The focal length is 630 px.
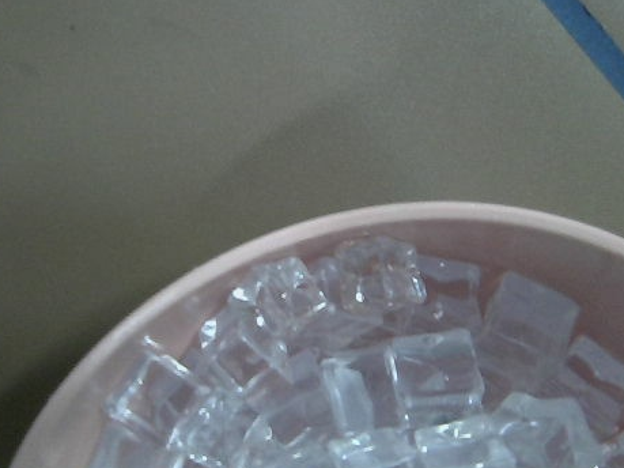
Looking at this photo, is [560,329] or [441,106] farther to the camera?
[441,106]

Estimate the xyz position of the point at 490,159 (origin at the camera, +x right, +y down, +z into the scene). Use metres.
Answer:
(0.064, -0.027, 0.231)

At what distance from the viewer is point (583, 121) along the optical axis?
23.3 cm

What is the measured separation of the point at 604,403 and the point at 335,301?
0.281 feet

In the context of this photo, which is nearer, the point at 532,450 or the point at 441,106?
the point at 532,450

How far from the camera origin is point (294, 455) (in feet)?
0.578

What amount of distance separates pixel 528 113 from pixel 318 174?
7.8 cm

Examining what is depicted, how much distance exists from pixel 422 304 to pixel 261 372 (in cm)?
5.1

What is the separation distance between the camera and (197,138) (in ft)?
0.723

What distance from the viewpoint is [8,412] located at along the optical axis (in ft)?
0.735

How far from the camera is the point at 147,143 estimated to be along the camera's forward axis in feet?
0.718

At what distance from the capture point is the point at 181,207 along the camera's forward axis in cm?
22.2

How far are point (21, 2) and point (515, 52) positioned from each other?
174 millimetres

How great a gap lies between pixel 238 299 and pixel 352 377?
1.56 inches

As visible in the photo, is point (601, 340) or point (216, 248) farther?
point (216, 248)

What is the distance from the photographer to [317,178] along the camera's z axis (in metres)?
0.226

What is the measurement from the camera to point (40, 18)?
0.691 ft

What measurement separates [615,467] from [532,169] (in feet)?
0.331

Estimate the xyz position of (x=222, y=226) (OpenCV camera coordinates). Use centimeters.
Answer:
(-3.2, -0.3, 22.5)

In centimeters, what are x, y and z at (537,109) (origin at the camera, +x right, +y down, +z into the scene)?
(8.0, -4.5, 23.1)

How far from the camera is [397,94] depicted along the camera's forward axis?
0.740 ft
